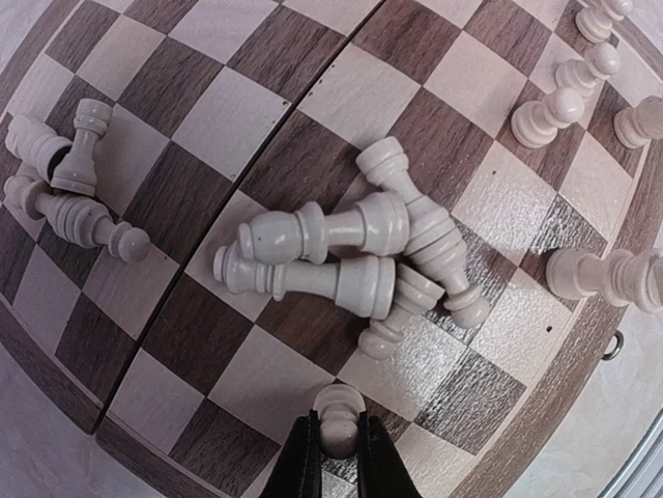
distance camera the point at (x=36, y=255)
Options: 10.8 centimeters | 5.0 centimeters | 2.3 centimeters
10.8 centimeters

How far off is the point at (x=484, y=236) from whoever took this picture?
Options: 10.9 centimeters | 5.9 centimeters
10.9 centimeters

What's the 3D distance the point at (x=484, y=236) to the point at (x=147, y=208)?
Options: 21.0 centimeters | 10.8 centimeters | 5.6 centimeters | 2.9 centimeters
10.8 centimeters

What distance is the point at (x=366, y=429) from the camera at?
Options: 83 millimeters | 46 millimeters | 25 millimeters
83 millimeters

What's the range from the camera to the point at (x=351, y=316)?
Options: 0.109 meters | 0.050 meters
0.109 meters

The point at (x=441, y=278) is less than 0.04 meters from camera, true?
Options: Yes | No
No

